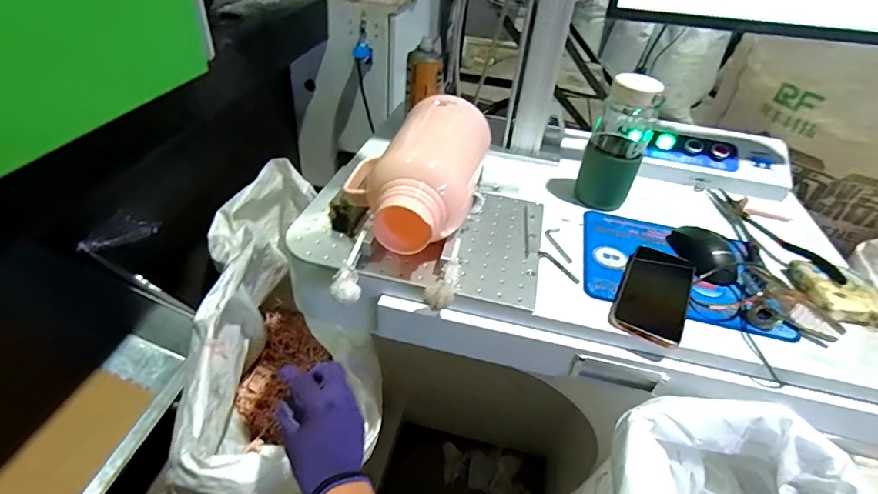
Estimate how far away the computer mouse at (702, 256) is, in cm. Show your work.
Edge pixels: (683, 226), (735, 283)
True span ≈ 11.1 cm
Span in the image = √((735 - 683)² + (283 - 226)²) = 77 px
Focal length ≈ 460 px
Depth = focal length · true span / span in the image = 460 · 11.1 / 77 = 66.3 cm
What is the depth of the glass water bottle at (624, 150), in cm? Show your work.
Edge pixels: (645, 74), (591, 208)
True span ≈ 22.1 cm
Span in the image = √((645 - 591)² + (208 - 74)²) = 144 px
Depth = focal length · true span / span in the image = 460 · 22.1 / 144 = 70.6 cm
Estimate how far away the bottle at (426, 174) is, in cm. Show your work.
Edge pixels: (485, 117), (373, 234)
True span ≈ 21.5 cm
Span in the image = √((485 - 373)² + (234 - 117)²) = 162 px
Depth = focal length · true span / span in the image = 460 · 21.5 / 162 = 61.0 cm
